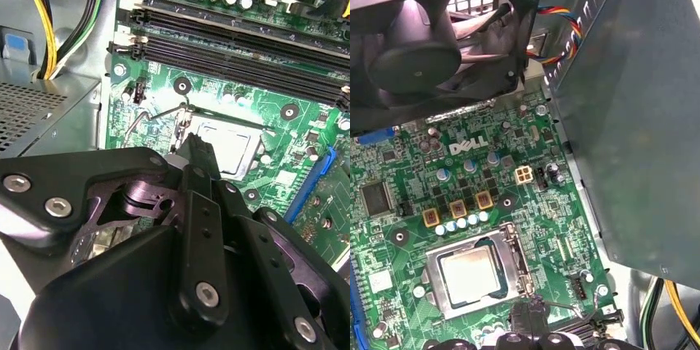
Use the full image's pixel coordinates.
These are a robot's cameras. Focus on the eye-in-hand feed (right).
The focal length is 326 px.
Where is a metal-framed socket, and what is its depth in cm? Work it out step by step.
Position in the image: (514, 261)
Opposite edges: (433, 286), (521, 256)
Size in the image = √((521 - 433)² + (286 - 256)²) = 93 px
True size ≈ 6.0 cm
Depth = focal length × true size / size in the image = 326 × 6.0 / 93 = 21.0 cm
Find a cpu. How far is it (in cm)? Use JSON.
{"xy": [469, 272], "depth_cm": 21.0}
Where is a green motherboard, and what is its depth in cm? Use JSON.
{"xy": [411, 225], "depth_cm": 21.7}
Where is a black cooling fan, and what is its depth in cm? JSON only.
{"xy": [402, 45], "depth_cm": 11.4}
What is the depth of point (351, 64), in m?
0.123
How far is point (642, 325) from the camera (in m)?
0.213
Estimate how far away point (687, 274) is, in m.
0.141
